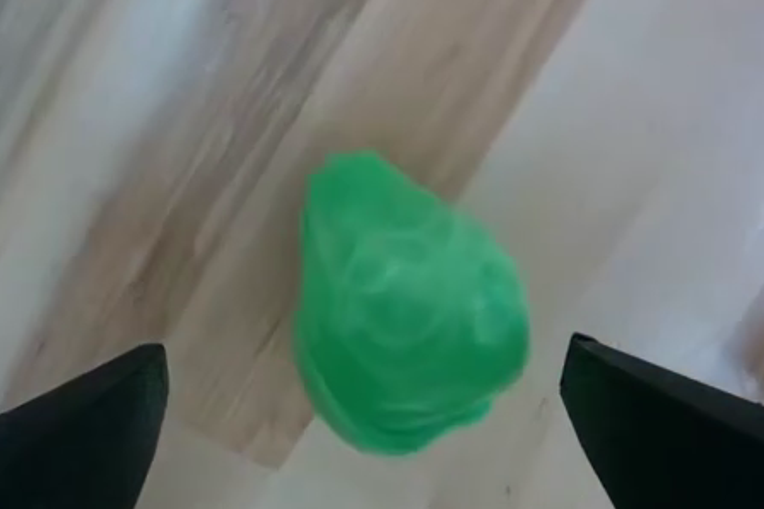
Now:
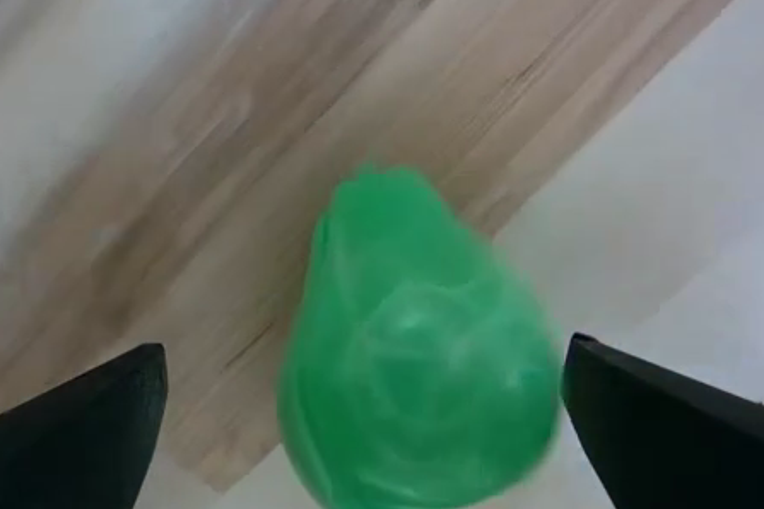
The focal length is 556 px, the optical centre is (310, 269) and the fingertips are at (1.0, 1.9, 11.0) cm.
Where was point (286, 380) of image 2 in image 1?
[298, 345]
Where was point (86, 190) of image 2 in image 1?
[111, 227]
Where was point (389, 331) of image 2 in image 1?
[363, 275]
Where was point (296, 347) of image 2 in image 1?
[300, 316]
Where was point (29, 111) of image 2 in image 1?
[60, 171]
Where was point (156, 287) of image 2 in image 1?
[184, 296]
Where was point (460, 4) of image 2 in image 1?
[383, 12]
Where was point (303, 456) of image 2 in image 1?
[326, 407]
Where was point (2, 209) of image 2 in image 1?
[50, 256]
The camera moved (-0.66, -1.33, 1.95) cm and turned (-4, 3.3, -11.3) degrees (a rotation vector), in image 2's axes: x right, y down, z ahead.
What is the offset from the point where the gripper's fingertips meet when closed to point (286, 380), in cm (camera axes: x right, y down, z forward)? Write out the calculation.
Match in image 1: (298, 345)
Lens distortion: small
With the camera's turn undone = (298, 345) rotated by (4, -3.3, 11.3) degrees = (255, 299)
Disparity in y = 299 - 380 = -81 px
Pixels from centre = 299 - 269 = 30 px
Depth = (focal length * move down - pixels from centre * move ahead) / disparity = (556 * (-1.33) - 30 * 1.95) / (-81) = (-739.48 - 58.5) / (-81) = -797.98 / (-81) = 9.9 cm
Right of the camera = (x - centre x) * depth / focal length = (286 - 310) * 9.9 / 556 = -0.4 cm
Down from the camera = (y - centre y) * depth / focal length = (380 - 269) * 9.9 / 556 = 2.0 cm
From the fingertips = (right, down, depth) - fingertips = (-0.4, 2.0, 9.9) - (1.0, 1.9, 11.0) = (-1.4, 0.1, -1.1) cm
Between the fingers? yes
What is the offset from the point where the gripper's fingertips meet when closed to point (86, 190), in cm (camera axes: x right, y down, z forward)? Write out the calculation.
Match in image 1: (111, 227)
Lens distortion: small
With the camera's turn undone = (111, 227) rotated by (4, -3.3, 11.3) degrees = (88, 144)
Disparity in y = 144 - 190 = -46 px
Pixels from centre = 144 - 269 = -125 px
Depth = (focal length * move down - pixels from centre * move ahead) / disparity = (556 * (-1.33) - (-125) * 1.95) / (-46) = (-739.48 - (-243.75)) / (-46) = -495.73 / (-46) = 10.8 cm
Right of the camera = (x - centre x) * depth / focal length = (86 - 310) * 10.8 / 556 = -4.4 cm
Down from the camera = (y - centre y) * depth / focal length = (190 - 269) * 10.8 / 556 = -1.5 cm
From the fingertips = (right, down, depth) - fingertips = (-4.4, -1.5, 10.8) - (1.0, 1.9, 11.0) = (-5.4, -3.4, -0.2) cm
Between the fingers? no
